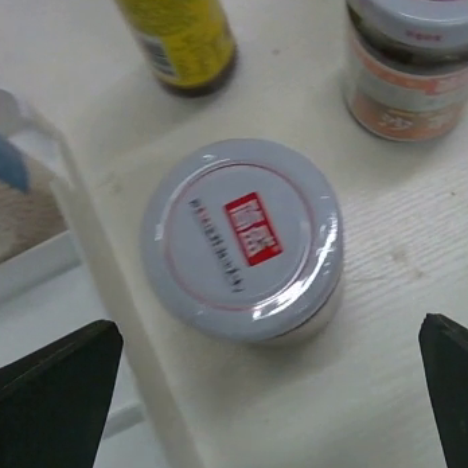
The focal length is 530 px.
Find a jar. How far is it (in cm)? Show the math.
Pixel: (244, 223)
Edge pixels: (242, 140), (242, 342)
Apparent span = 342 − 140 = 202 px
Physical span ≈ 6.0 cm
Distance = focal length × physical span ÷ apparent span = 530 × 6.0 ÷ 202 = 15.7 cm
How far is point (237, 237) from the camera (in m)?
0.155
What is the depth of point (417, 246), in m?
0.245
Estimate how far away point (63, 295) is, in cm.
25.5
